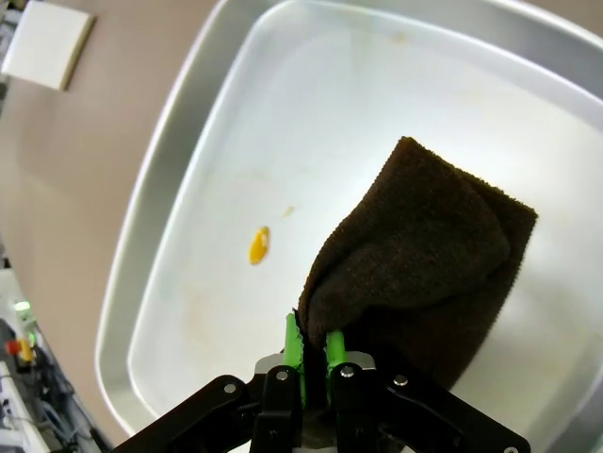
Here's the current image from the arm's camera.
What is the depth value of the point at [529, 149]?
about 12.7 cm
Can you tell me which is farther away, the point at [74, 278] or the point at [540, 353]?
the point at [74, 278]
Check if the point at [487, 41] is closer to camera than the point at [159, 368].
yes
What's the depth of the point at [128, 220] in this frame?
about 20.9 cm
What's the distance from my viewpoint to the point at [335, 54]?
about 17.1 cm
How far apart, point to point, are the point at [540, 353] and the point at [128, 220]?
about 24.6 cm
